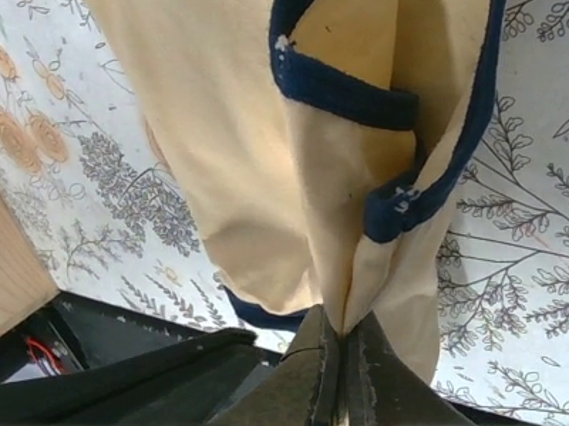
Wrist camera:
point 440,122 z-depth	11.8 centimetres.
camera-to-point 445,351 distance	20.9 centimetres.
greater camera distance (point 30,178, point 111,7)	Point 30,178.
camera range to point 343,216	11.4 centimetres.
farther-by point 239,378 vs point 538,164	2.2 centimetres.
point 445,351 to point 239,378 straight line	8.0 centimetres.
